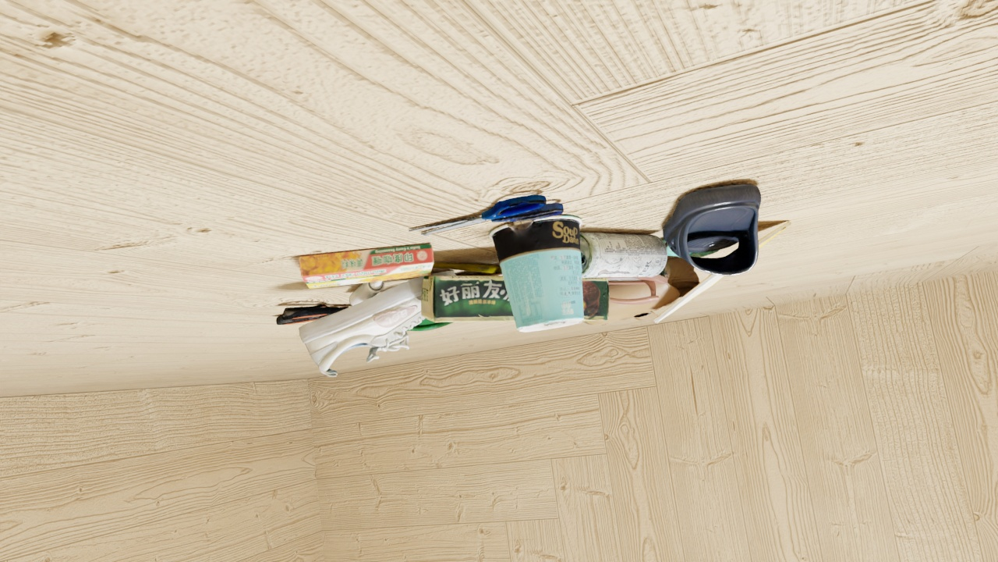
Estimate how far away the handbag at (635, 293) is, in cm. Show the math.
Edges: (586, 308), (699, 279)
True span across the line of sight: about 19.0 cm
Span in the image = sqrt((699 - 586)^2 + (308 - 279)^2) = 117 px
Focal length: about 720 px
Distance = focal length * true span / span in the image = 720 * 19.0 / 117 = 116.9 cm
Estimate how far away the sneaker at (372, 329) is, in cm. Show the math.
Edges: (301, 341), (422, 295)
True span across the line of sight: about 18.6 cm
Span in the image = sqrt((422 - 301)^2 + (341 - 295)^2) = 129 px
Distance = focal length * true span / span in the image = 720 * 18.6 / 129 = 103.8 cm
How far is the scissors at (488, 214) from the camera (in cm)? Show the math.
Edges: (409, 229), (563, 206)
True span across the line of sight: about 16.1 cm
Span in the image = sqrt((563 - 409)^2 + (229 - 206)^2) = 156 px
Distance = focal length * true span / span in the image = 720 * 16.1 / 156 = 74.3 cm
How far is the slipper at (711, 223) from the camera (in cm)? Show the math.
Edges: (662, 228), (757, 228)
True span across the line of sight: about 11.6 cm
Span in the image = 757 - 662 = 95 px
Distance = focal length * true span / span in the image = 720 * 11.6 / 95 = 87.9 cm
